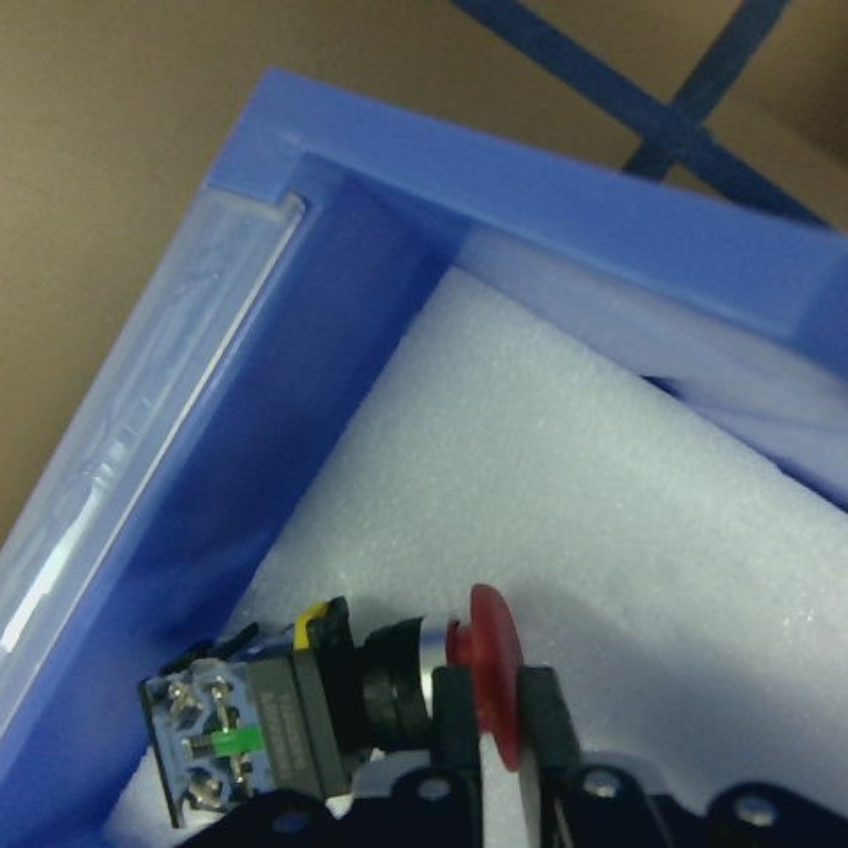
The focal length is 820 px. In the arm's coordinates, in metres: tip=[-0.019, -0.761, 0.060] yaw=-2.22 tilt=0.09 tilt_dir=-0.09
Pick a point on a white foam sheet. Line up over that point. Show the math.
White foam sheet: at (732, 631)
Spot straight below the gripper: (492, 720)
Gap right in the image: about 0.057 m
Gap up in the image: about 0.008 m
Image right, in the arm's axes = (cos(yaw), sin(yaw)) = (cos(-2.22), sin(-2.22)) = (-0.605, -0.797)
Image up, in the arm's axes = (-sin(yaw), cos(yaw)) = (0.797, -0.605)
Move = gap right * image right + gap up * image up = 0.057 * (-0.605, -0.797) + 0.008 * (0.797, -0.605) = (-0.028, -0.050) m
New position = tip + move = (-0.019, -0.761) + (-0.028, -0.050) = (-0.047, -0.811) m
Length of the move = sqrt((-0.028)^2 + (-0.050)^2) = 0.057 m
Lined up already (within 0.02 m)? 0.057 >= 0.02, so no
